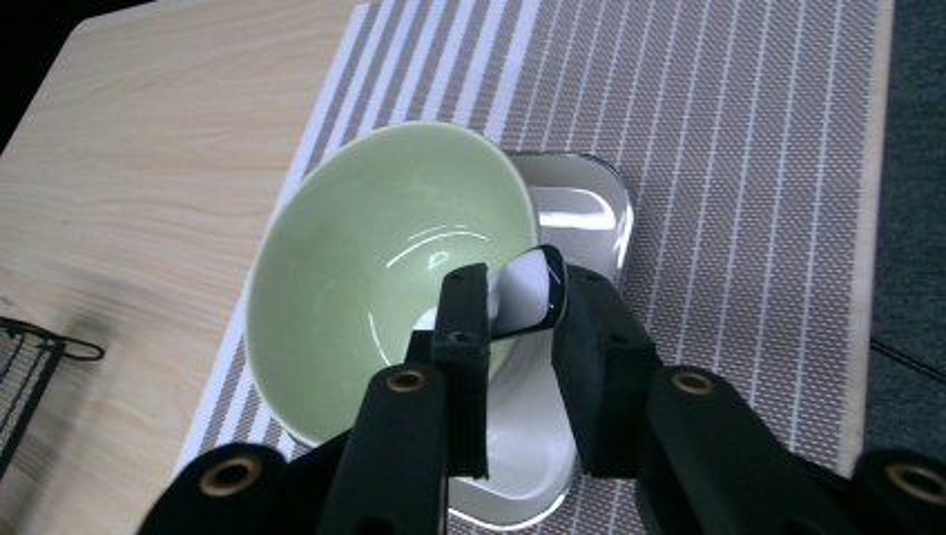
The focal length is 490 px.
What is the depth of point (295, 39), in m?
0.376
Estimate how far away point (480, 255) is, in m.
0.222
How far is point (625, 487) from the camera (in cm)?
17.7
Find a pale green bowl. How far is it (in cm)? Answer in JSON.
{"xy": [411, 208], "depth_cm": 21.6}
